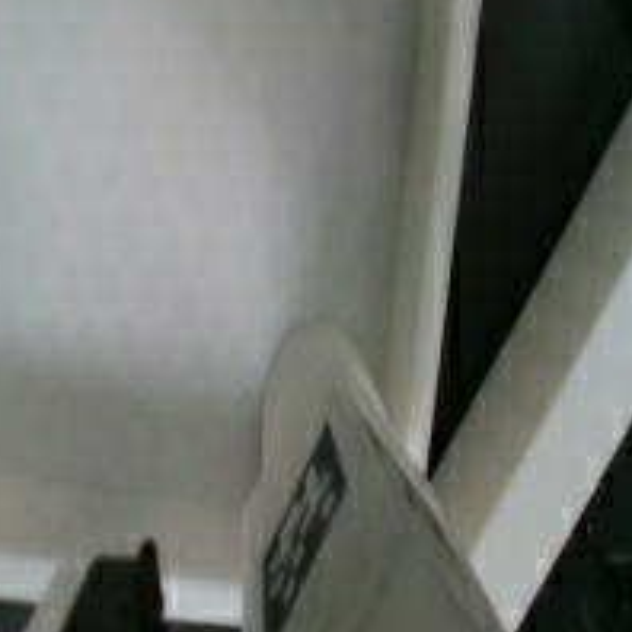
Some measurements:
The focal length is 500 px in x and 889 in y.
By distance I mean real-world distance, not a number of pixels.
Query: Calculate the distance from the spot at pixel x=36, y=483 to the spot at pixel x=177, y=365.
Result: They're about 0.043 m apart.
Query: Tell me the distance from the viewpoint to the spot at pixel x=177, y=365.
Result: 0.147 m or so.
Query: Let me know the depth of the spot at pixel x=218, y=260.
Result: It's roughly 0.144 m from the lens.
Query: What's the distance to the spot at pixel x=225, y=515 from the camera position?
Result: Its depth is about 0.151 m.
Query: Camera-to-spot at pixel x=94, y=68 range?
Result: Maybe 0.134 m.
